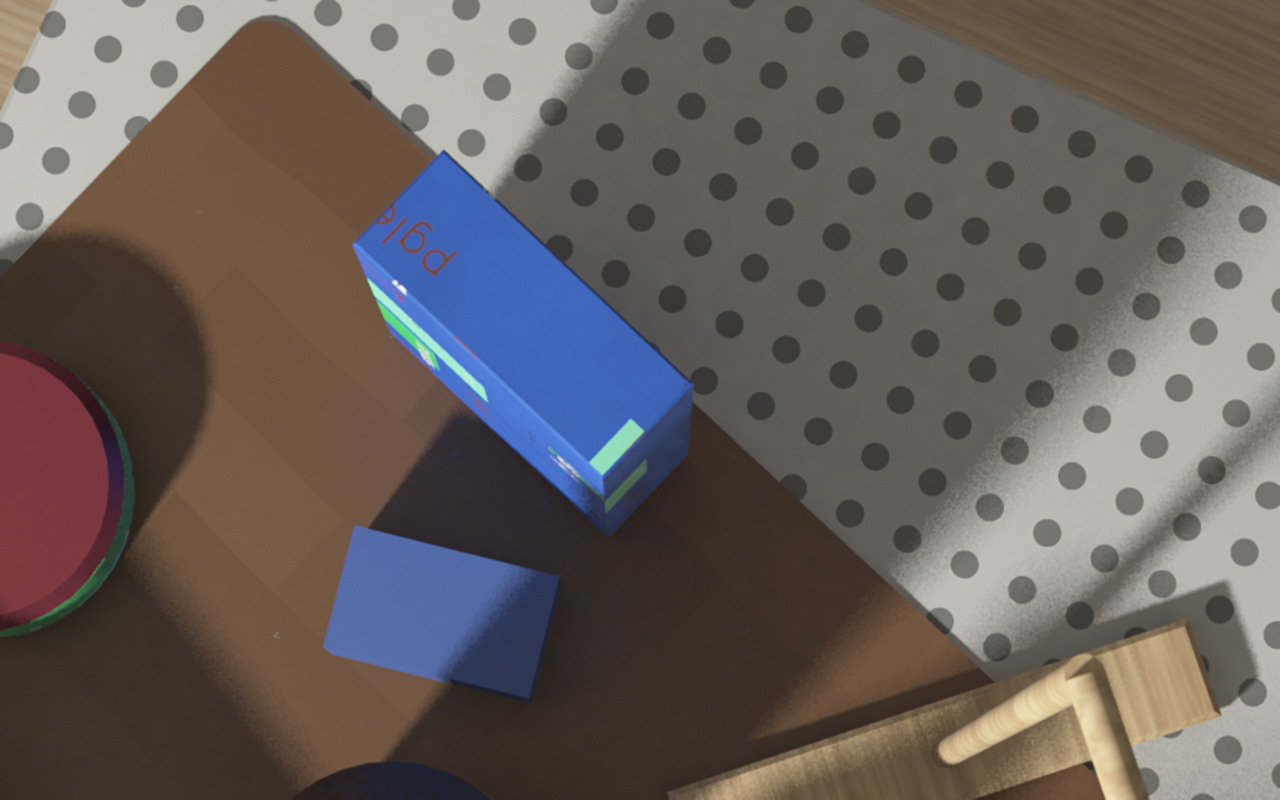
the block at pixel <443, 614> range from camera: 1.29 m
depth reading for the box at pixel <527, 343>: 1.15 m
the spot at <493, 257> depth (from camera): 1.16 m
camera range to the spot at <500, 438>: 1.33 m
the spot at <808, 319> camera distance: 1.34 m
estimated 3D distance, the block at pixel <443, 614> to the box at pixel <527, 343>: 0.16 m
